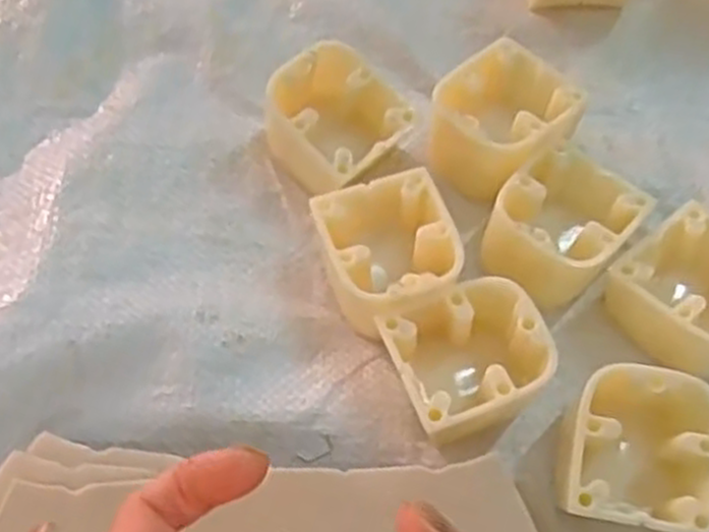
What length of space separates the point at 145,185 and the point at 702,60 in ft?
0.898

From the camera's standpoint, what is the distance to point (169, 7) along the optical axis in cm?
41.6

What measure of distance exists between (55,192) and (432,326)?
0.170 metres

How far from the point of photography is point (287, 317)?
0.333 m

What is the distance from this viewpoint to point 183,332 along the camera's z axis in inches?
12.37

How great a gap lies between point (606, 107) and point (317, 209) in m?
0.158

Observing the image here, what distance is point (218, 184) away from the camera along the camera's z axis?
1.188 ft

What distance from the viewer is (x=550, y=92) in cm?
36.8

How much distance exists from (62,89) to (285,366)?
179 mm

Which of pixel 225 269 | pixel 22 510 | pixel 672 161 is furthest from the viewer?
pixel 672 161

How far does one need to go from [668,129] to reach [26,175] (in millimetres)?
294

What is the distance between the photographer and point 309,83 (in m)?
0.365

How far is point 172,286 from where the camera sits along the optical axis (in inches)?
12.94

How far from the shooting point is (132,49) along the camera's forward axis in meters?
0.401

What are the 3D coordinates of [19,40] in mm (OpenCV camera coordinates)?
(-162, -108, 397)

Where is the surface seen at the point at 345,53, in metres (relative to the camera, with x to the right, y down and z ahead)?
(-0.005, -0.089, 0.362)

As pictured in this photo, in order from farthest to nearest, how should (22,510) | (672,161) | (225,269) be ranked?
(672,161)
(225,269)
(22,510)

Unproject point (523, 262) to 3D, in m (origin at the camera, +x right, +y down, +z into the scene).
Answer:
(0.065, 0.000, 0.329)

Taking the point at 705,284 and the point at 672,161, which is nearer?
the point at 705,284

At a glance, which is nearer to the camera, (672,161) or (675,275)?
(675,275)

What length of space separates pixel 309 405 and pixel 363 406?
2.1 cm

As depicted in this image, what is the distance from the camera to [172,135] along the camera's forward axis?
0.370 metres
